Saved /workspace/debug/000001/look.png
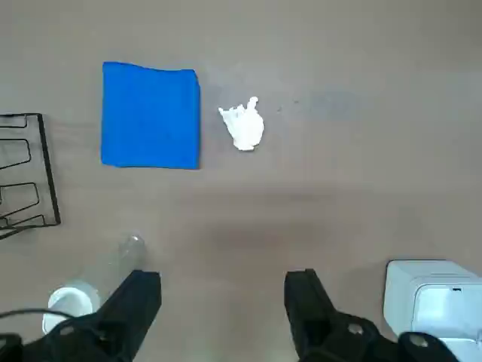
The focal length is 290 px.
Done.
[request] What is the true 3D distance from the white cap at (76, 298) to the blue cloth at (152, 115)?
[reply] 12.7 inches.
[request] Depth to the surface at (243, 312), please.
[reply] 25.0 inches.
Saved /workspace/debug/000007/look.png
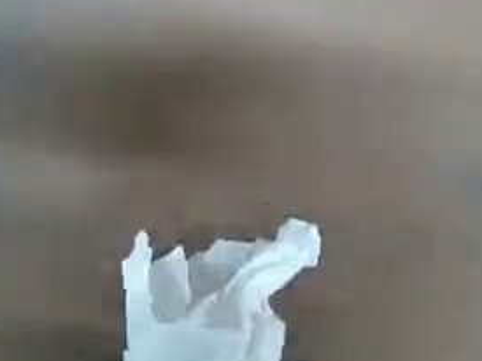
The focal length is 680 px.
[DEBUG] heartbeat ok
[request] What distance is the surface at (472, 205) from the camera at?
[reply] 8.1 inches.
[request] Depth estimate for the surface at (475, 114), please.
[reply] 7.8 inches.
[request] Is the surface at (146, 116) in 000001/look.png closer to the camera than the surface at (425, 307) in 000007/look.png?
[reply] No.
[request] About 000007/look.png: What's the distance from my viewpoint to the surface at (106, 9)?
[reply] 7.2 inches.
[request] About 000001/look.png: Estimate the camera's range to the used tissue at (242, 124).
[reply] 21.6 inches.
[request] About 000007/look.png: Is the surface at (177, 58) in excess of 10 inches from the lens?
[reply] No.
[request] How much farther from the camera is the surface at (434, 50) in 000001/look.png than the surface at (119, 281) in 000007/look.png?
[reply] 13.9 inches.
